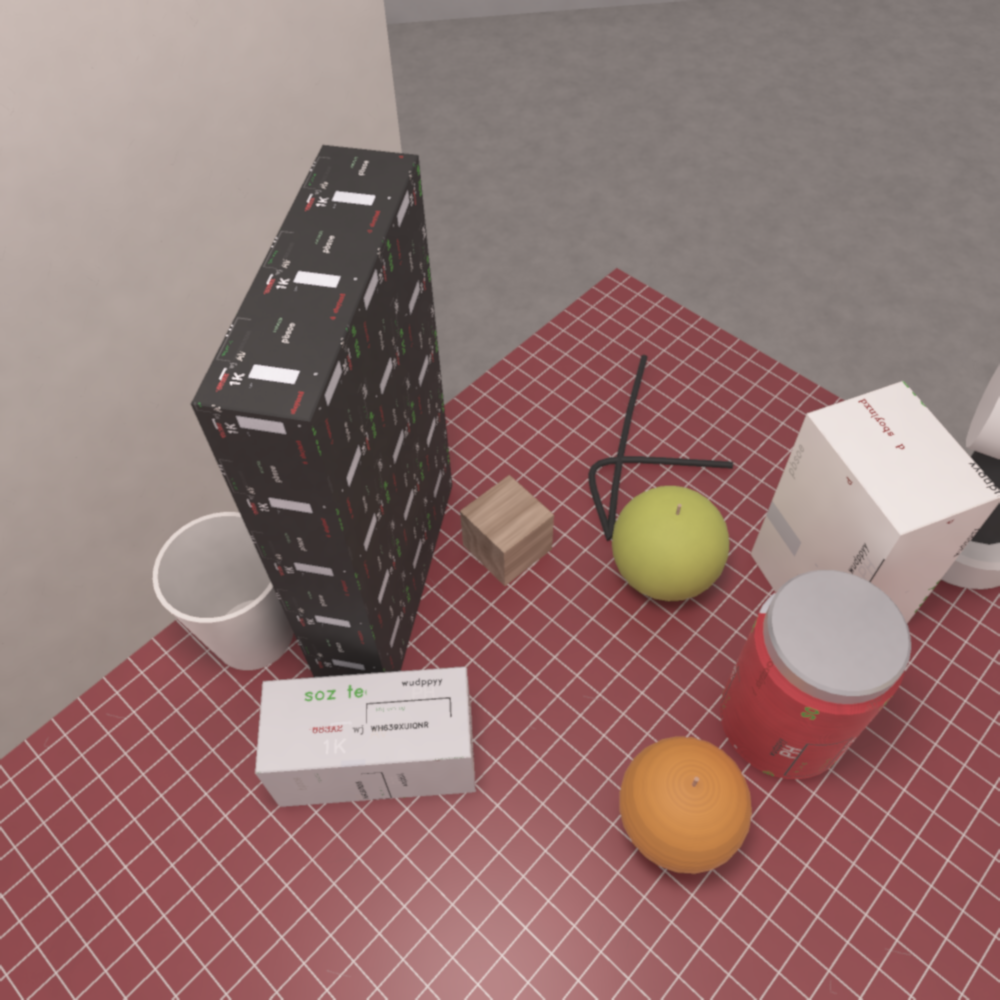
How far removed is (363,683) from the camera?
22.40 inches

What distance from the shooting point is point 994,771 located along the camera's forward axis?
600mm

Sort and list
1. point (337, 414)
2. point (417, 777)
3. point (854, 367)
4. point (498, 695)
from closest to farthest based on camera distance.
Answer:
point (337, 414)
point (417, 777)
point (498, 695)
point (854, 367)

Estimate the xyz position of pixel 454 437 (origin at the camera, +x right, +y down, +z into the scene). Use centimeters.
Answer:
(-3.8, -5.2, 76.6)

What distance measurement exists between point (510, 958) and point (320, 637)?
0.22 m

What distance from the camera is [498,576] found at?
68.3 centimetres

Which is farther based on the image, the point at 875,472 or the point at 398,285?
the point at 875,472

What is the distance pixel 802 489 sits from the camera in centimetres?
59.4

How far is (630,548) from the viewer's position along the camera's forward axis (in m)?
0.63

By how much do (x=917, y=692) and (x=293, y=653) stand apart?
0.44m

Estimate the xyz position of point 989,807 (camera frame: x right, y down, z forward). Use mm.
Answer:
(314, 197, 587)

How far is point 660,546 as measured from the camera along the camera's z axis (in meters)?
0.62

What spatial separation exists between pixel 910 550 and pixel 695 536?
138 mm

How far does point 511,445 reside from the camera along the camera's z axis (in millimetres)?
761

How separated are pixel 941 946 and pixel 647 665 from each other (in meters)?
0.24

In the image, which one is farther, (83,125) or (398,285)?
(83,125)

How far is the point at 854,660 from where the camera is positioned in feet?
1.63
